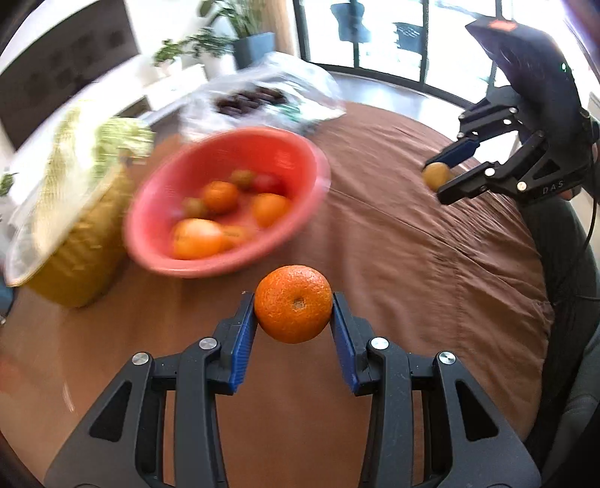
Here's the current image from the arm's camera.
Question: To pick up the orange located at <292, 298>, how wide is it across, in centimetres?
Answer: 3.5

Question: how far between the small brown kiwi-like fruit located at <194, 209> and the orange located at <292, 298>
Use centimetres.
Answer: 18.4

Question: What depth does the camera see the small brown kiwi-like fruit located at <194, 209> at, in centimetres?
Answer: 23.3

